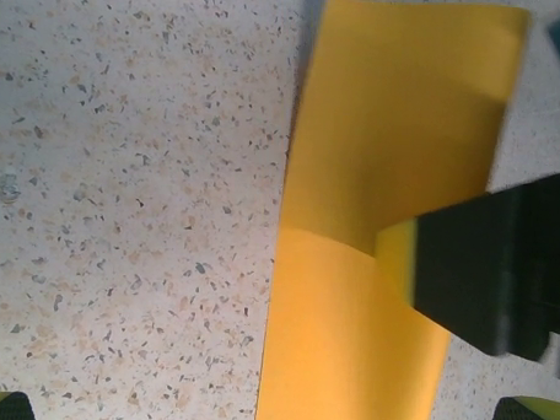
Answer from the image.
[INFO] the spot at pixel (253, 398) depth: 19.5 cm
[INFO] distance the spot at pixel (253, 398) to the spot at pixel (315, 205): 8.9 cm
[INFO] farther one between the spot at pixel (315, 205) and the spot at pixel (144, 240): the spot at pixel (315, 205)
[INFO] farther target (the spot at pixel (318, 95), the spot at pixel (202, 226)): the spot at pixel (318, 95)
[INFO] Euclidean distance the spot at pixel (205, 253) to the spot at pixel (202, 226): 1.0 cm
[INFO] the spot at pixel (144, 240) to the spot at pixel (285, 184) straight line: 7.4 cm
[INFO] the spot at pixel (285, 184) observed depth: 21.5 cm
